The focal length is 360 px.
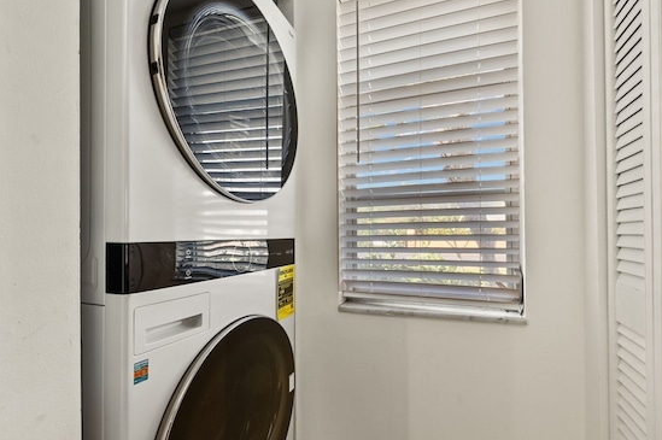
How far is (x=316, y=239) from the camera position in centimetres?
142

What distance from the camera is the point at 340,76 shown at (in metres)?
1.41

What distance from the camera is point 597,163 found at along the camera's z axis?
39.0 inches

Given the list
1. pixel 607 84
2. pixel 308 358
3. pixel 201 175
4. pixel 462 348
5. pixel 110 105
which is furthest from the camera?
pixel 308 358

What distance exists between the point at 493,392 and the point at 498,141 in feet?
2.69

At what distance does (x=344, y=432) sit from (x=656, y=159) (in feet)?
4.17

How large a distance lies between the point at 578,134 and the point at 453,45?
496 millimetres

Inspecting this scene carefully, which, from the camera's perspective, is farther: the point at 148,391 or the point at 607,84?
the point at 607,84

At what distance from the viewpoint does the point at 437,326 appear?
1229 millimetres

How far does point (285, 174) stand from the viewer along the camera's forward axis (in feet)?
3.91

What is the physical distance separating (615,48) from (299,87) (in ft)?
3.33

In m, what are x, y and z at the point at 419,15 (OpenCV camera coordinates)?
(0.31, -0.72, 1.30)

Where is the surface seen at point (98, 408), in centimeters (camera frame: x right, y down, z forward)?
(-43, 35, 68)

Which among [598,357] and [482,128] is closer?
[598,357]

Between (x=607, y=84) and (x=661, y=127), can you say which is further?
(x=607, y=84)

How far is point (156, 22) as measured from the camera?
0.73 metres

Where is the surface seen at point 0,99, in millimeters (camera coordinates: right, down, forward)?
(-447, -162, 521)

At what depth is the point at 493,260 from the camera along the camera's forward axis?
118 cm

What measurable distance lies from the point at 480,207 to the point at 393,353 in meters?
0.59

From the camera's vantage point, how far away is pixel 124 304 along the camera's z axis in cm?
67

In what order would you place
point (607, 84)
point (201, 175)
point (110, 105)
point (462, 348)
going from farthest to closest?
point (462, 348)
point (607, 84)
point (201, 175)
point (110, 105)

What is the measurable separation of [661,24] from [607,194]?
0.43 m

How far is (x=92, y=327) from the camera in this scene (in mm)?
688
